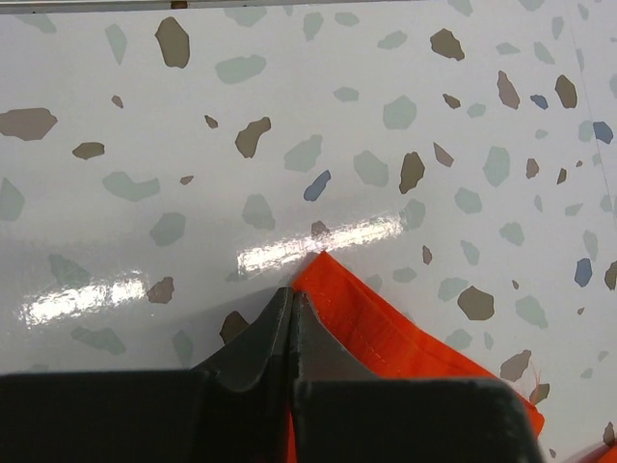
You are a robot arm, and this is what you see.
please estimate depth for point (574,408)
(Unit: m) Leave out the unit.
0.191

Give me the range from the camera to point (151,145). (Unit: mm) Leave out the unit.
142

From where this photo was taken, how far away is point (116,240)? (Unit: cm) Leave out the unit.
13.6

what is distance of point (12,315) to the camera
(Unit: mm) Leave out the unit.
125

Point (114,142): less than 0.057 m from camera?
no

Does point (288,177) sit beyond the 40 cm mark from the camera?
no

